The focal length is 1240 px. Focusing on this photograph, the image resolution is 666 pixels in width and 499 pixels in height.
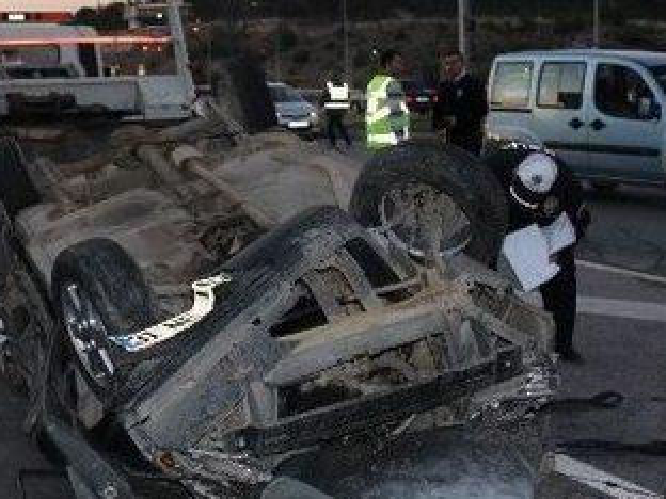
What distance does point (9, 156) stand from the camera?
6.18m

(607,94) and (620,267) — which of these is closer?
(620,267)

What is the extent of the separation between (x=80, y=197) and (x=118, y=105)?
3394mm

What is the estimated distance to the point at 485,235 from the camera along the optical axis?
4.86 m

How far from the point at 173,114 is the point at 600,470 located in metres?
5.19

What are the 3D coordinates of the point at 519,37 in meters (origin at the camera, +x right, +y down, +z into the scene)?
(11.75, -13.40, 79.15)

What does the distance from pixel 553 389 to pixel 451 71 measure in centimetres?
901

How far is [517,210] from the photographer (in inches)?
247

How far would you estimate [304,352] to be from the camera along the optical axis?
3.76 meters

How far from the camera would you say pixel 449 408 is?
4.22 m

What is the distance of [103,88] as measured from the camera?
9403 millimetres

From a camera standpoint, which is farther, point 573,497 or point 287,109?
point 287,109

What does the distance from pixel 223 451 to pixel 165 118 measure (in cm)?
545

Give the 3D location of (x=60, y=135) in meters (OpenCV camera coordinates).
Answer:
(-1.83, -0.77, 8.29)

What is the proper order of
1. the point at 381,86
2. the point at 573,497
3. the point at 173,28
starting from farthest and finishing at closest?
the point at 381,86
the point at 173,28
the point at 573,497

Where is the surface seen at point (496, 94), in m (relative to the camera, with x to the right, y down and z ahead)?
(2.08, -1.97, 15.98)

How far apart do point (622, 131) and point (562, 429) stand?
939 cm

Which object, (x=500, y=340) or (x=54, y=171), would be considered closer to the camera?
(x=500, y=340)

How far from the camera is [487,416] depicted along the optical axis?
4.25 m

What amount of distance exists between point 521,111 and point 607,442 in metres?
10.5

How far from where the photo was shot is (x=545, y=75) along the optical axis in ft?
50.0

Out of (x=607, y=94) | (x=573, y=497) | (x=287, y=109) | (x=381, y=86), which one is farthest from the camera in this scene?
(x=287, y=109)

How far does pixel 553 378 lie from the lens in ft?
13.8
